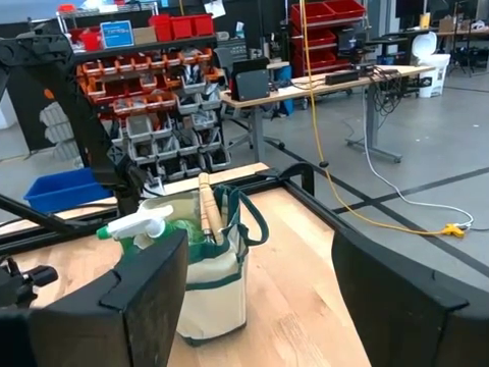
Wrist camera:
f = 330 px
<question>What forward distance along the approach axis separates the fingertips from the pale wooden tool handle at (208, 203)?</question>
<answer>33.7 cm</answer>
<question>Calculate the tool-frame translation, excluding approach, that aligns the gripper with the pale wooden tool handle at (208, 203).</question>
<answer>3.7 cm to the left / 13.4 cm down</answer>
